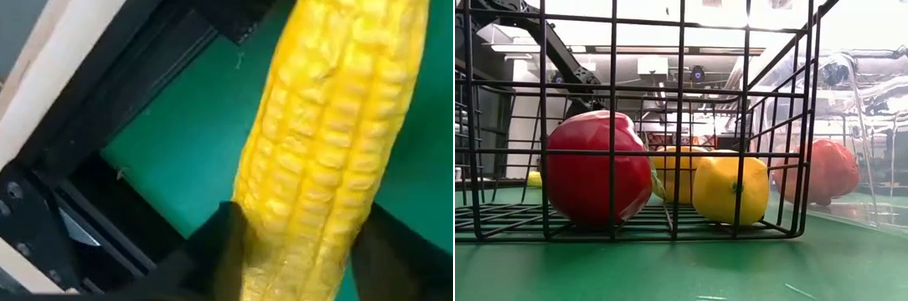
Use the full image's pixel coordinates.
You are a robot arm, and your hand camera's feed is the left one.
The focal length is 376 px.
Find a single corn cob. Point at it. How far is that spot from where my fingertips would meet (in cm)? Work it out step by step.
Where the fingertips would meet: pixel (297, 221), depth ≈ 11.0 cm
Single corn cob: pixel (335, 128), depth ≈ 8.2 cm
Ahead = object depth - fingertip depth = 8.2 - 11.0 = -2.8 cm
Right of the fingertips ≈ 0.6 cm
Down from the fingertips ≈ -2.5 cm
Straight-line distance = √(ahead² + right² + down²) = √((-2.8)² + 0.6² + (-2.5)²) = 3.8 cm
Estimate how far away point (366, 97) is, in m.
0.08
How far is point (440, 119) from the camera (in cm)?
9.9
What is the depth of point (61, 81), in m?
0.13
